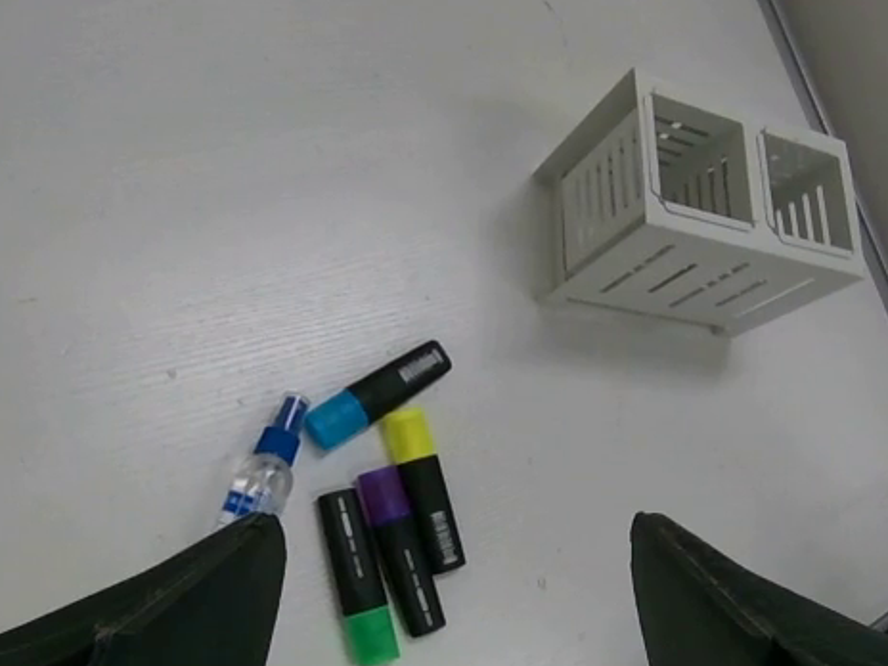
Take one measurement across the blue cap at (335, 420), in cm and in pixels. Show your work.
Physical span ≈ 3.4 cm
Edge pixels: (313, 436), (360, 404)
Apparent span = √((360 - 313)² + (436 - 404)²) = 57 px
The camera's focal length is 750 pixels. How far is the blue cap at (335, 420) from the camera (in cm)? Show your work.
Depth = focal length · physical span / apparent span = 750 · 3.4 / 57 = 44.7 cm
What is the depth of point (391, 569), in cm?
44.9
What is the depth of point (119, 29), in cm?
45.1
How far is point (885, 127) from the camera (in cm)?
74.0
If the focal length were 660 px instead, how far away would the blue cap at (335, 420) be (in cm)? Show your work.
Depth = focal length · physical span / apparent span = 660 · 3.4 / 57 = 39.4 cm
